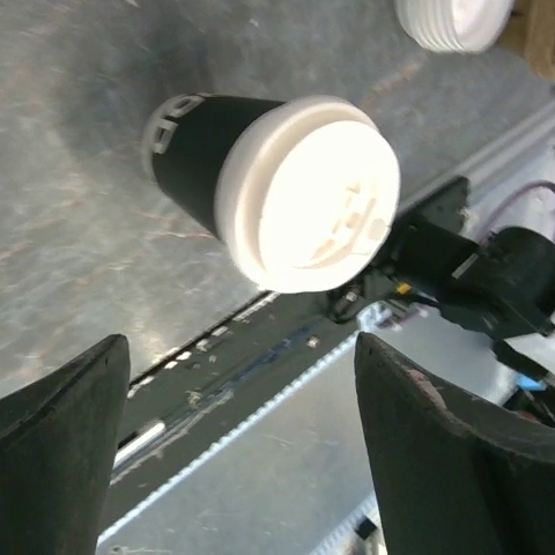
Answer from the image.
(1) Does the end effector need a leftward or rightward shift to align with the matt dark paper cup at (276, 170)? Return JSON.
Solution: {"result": "right"}
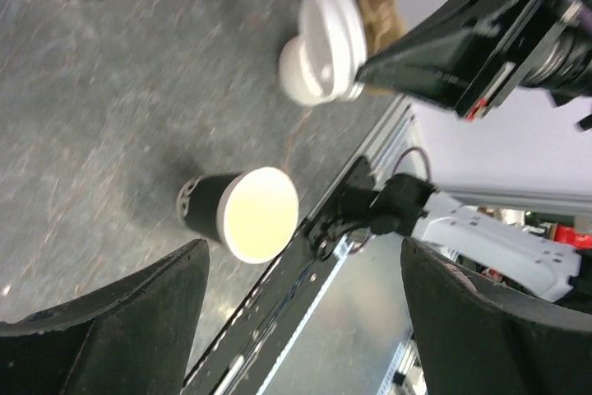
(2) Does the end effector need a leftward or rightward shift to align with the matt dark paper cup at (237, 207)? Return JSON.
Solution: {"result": "left"}
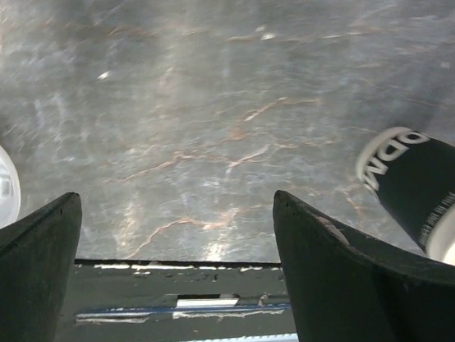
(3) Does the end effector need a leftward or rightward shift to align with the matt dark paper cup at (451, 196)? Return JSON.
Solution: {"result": "right"}
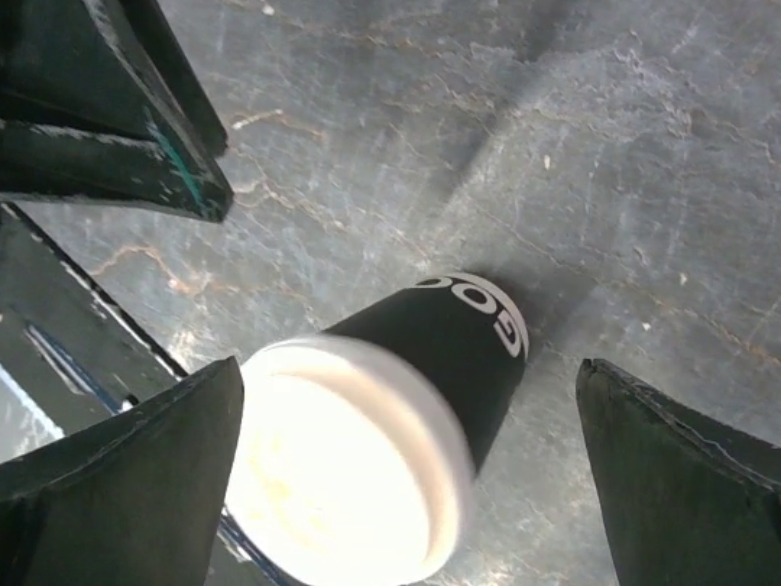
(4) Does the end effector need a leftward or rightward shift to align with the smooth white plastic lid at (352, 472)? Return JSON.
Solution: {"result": "left"}
